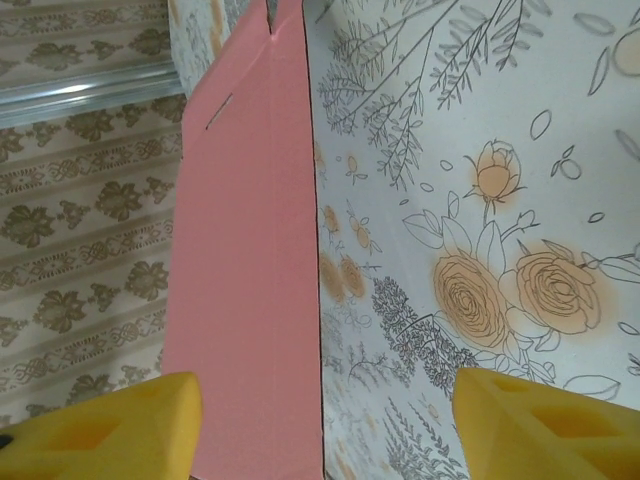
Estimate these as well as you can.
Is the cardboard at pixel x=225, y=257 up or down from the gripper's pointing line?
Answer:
down
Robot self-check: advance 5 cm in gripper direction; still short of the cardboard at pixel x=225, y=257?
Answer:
yes
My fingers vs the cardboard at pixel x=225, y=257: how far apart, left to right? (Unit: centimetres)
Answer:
left: 5.0
